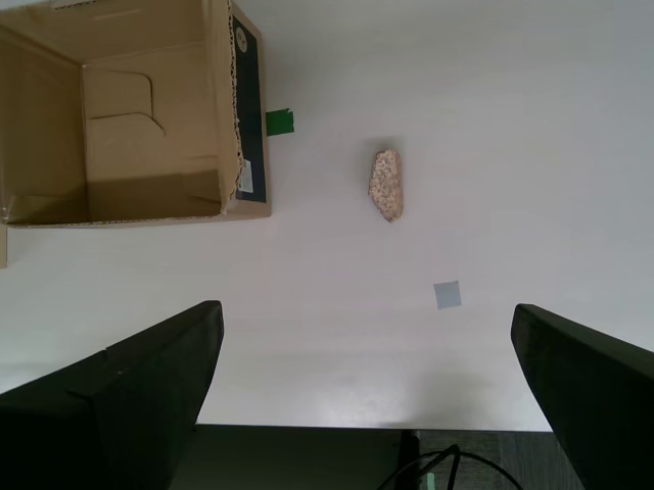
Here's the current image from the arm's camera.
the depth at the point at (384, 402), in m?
About 0.416 metres.
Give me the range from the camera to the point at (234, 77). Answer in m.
About 0.276 metres.
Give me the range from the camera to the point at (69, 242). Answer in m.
About 0.496 metres.
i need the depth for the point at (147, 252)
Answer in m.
About 0.472 metres.
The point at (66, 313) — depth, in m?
About 0.500 metres.
